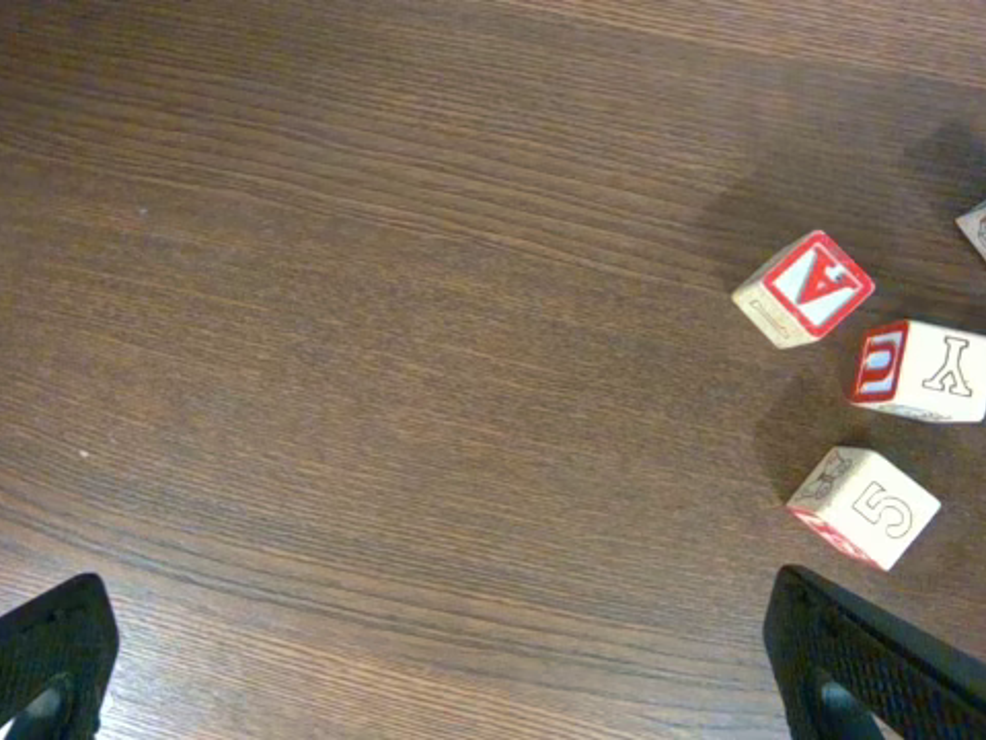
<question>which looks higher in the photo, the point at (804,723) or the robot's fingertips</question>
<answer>The robot's fingertips.</answer>
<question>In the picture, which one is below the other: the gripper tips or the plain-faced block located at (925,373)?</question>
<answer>The gripper tips.</answer>
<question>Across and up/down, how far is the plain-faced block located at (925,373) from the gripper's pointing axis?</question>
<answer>Right by 0.169 m, down by 0.030 m.</answer>
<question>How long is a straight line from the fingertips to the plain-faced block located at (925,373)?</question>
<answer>0.221 m.</answer>
